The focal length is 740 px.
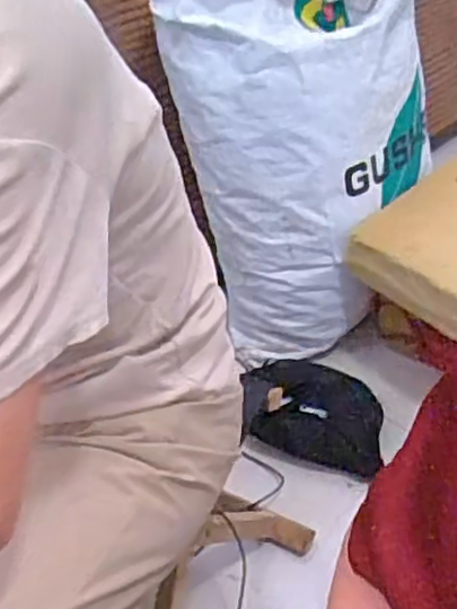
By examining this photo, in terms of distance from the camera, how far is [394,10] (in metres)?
0.978

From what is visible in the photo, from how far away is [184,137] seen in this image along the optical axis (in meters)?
1.079

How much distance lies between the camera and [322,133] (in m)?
1.035

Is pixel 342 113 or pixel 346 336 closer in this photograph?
pixel 342 113

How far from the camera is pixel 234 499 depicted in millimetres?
995

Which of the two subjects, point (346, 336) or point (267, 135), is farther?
point (346, 336)

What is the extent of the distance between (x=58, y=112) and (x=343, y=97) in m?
0.659

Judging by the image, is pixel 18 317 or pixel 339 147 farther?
pixel 339 147

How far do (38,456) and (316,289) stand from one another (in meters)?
0.600

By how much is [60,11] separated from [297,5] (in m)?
0.635

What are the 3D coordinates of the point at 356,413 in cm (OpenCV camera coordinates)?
(18.3, 15.7, 105.0)

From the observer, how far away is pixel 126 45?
3.816ft

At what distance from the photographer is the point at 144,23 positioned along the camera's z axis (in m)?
1.156

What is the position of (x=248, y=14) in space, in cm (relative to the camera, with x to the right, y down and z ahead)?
(2.8, -39.3, 100.2)

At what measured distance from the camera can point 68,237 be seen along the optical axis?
1.464 feet

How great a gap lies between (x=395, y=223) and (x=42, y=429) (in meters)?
0.633

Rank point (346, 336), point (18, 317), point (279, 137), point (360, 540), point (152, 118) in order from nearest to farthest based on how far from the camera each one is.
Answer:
point (360, 540), point (18, 317), point (152, 118), point (279, 137), point (346, 336)

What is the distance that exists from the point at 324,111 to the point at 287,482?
51.6 cm

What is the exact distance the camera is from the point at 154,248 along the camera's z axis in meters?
0.592

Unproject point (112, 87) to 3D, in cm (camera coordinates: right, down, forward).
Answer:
(-7.8, -14.6, 50.0)

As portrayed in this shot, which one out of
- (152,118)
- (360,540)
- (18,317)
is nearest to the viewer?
(360,540)

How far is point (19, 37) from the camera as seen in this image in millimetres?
418

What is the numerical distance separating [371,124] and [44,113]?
73.8cm
